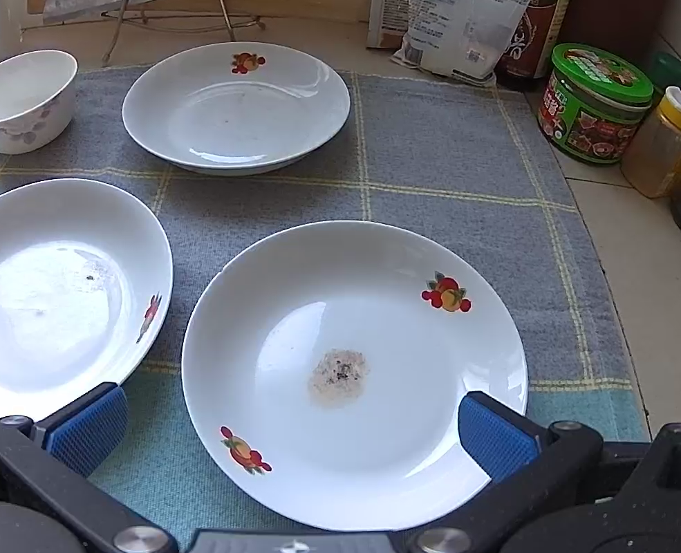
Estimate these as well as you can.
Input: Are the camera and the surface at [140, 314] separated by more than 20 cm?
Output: yes
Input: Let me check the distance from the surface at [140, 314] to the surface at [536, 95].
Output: Estimated: 44.1 cm.
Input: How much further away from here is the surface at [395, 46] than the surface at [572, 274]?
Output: Roughly 15.8 cm farther from the camera.
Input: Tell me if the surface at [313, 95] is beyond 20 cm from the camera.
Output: yes
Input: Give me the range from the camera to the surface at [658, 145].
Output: Close to 38.7 cm.
